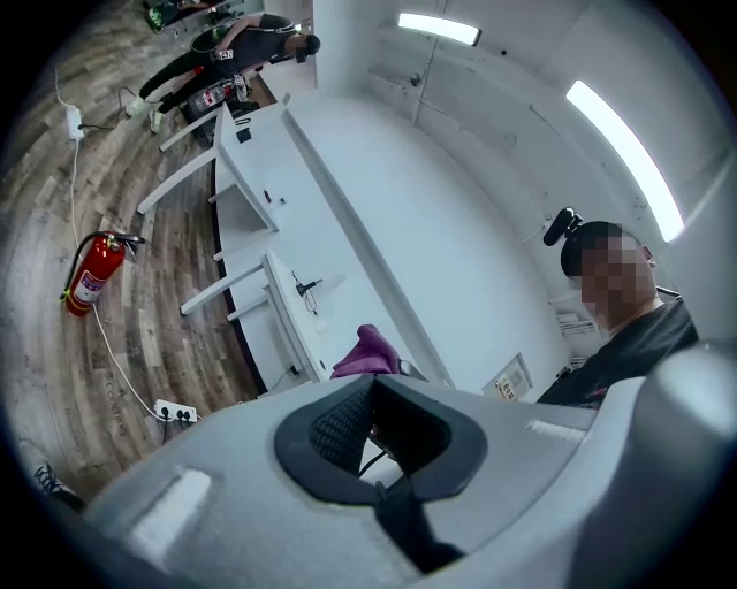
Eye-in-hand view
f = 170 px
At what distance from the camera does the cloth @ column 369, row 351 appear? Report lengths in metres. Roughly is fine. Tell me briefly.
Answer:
Depth: 0.2m.
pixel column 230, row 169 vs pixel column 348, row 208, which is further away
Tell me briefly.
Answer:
The more distant is pixel column 348, row 208.
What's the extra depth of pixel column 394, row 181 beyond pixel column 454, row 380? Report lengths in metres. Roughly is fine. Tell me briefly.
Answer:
I'd say 0.4m.
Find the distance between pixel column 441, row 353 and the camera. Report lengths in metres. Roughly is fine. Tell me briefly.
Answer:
Depth: 1.3m.
